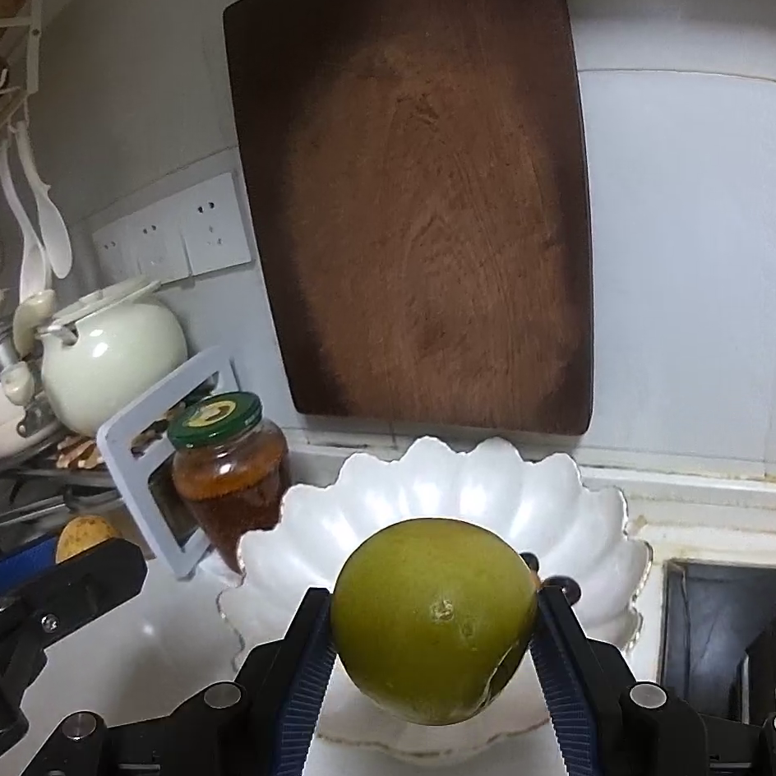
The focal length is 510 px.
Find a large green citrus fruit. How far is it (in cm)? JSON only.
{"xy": [435, 621], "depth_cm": 9.6}
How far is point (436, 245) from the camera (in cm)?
33.5
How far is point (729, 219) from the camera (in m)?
0.27
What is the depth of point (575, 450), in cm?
42.2
